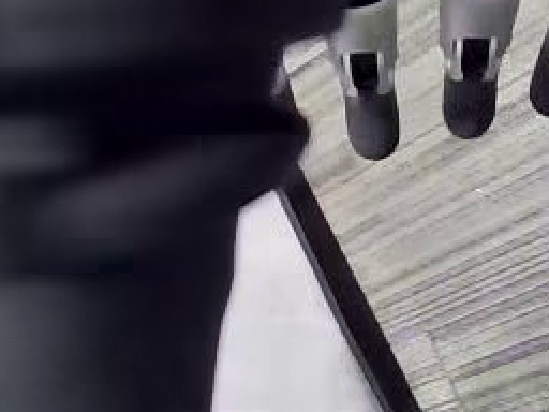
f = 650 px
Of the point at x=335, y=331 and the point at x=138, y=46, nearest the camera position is the point at x=138, y=46.
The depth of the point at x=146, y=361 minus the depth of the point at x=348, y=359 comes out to -65.9cm.
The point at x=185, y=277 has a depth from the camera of 6.3cm.
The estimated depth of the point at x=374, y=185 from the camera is 74.3cm.
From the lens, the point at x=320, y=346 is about 70.4cm away.
